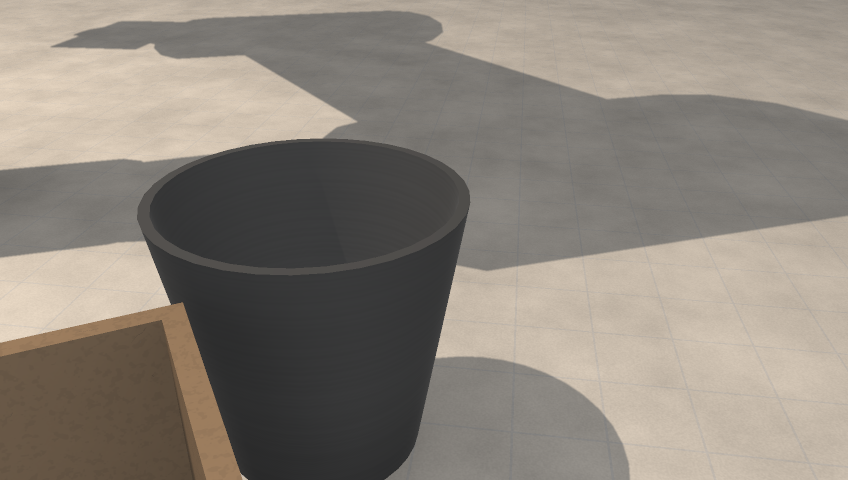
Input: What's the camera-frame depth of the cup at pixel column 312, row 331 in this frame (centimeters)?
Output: about 16.3 centimeters
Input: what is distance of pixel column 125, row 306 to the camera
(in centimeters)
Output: about 29.1 centimeters
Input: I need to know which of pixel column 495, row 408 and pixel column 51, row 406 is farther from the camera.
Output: pixel column 495, row 408
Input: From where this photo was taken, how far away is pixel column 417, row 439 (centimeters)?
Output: about 22.6 centimeters
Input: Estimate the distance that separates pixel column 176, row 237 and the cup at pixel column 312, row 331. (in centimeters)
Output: about 6.1 centimeters
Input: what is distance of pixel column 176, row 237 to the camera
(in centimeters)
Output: about 19.9 centimeters
